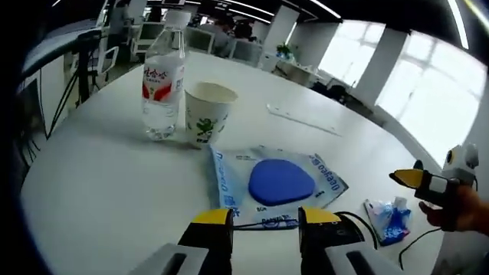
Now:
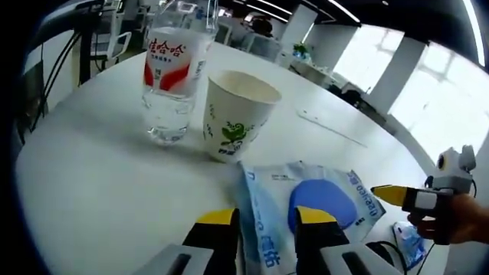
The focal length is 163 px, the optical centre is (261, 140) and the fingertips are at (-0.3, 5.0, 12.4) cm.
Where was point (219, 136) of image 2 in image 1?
[195, 129]
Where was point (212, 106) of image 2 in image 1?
[189, 109]
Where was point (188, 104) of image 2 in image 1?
[173, 109]
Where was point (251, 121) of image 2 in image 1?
[215, 116]
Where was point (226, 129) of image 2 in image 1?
[199, 123]
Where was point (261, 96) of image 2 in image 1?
[222, 99]
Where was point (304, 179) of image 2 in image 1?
[264, 159]
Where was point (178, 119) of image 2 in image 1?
[168, 120]
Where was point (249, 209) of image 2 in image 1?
[214, 176]
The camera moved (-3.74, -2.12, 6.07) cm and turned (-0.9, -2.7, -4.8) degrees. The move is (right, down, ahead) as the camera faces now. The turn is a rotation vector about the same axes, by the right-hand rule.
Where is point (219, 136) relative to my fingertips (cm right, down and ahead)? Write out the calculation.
In image 1: (195, 129)
Lens distortion: too large to triangulate
Estimated depth ≈ 14.6 cm
Right of the camera = (x - centre x) * depth / focal length = (219 - 261) * 14.6 / 163 = -3.8 cm
Down from the camera = (y - centre y) * depth / focal length = (136 - 140) * 14.6 / 163 = -0.4 cm
From the fingertips = (right, down, depth) - fingertips = (-3.8, -0.4, 14.6) - (-0.3, 5.0, 12.4) = (-3.5, -5.4, 2.2) cm
Between the fingers? no
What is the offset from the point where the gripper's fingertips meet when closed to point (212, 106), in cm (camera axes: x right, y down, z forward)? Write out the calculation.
In image 1: (189, 109)
Lens distortion: too large to triangulate
Estimated depth ≈ 13.2 cm
Right of the camera ≈ -4.1 cm
Down from the camera ≈ -2.9 cm
From the fingertips = (right, down, depth) - fingertips = (-4.1, -2.9, 13.2) - (-0.3, 5.0, 12.4) = (-3.8, -7.9, 0.8) cm
Between the fingers? no
